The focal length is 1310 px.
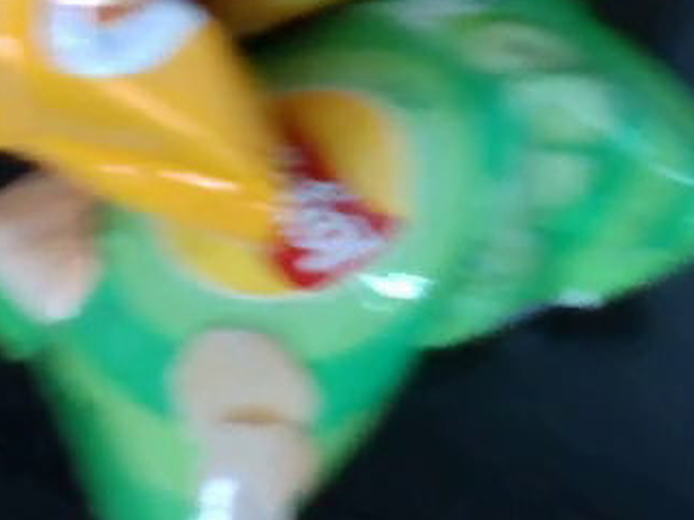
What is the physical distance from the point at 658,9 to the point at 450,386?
0.151 m

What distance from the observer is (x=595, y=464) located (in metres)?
0.371

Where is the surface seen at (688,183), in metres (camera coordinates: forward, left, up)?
(0.349, -0.092, 0.021)

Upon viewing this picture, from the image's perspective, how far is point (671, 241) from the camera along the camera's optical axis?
1.155 feet

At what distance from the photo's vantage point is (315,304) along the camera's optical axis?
32.1 centimetres

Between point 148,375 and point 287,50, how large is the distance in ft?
0.339

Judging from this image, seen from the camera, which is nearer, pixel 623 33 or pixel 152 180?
pixel 152 180

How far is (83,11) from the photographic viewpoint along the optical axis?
0.949 feet

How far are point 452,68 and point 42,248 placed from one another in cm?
11.6

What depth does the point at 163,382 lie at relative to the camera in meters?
0.320

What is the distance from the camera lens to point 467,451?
0.367m

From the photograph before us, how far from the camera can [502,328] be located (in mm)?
380

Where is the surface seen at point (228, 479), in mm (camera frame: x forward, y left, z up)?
(316, 28, -52)

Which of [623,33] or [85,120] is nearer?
[85,120]

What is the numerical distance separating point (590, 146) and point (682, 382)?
0.083 meters

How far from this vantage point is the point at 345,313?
1.057 ft

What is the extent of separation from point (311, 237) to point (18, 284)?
77mm

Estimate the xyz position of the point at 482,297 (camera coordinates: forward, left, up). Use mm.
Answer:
(352, -36, -10)

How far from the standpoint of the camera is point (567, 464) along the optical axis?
1.212 ft

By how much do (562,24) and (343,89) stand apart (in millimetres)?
72
